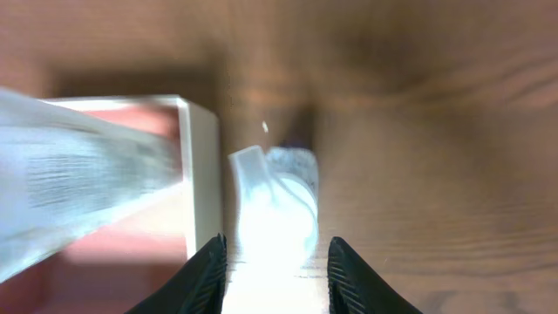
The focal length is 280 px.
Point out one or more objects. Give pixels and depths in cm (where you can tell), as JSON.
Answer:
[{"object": "container wall", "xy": [202, 174], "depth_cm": 22.8}, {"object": "bottle", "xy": [275, 201]}, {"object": "tube", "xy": [78, 166], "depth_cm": 13.0}]

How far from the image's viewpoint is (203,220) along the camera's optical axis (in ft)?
0.732

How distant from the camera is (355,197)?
28.2 centimetres

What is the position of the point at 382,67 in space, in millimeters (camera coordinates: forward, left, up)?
(280, -105, 87)

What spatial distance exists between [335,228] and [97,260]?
0.249m

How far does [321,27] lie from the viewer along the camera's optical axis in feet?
0.924

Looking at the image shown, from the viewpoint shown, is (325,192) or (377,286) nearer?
(377,286)

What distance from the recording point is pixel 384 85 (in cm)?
28.0

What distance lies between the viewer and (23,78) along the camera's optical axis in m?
0.294

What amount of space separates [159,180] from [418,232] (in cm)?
24.5

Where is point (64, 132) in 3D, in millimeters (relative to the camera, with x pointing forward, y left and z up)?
(123, 93, 10)

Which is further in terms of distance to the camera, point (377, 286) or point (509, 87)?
point (509, 87)

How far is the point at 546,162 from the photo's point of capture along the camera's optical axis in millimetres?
274

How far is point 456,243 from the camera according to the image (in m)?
0.279

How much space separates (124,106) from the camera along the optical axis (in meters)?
0.207

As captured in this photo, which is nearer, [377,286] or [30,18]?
[377,286]

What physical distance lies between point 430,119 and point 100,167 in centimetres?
28.0

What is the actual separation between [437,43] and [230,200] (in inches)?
10.17
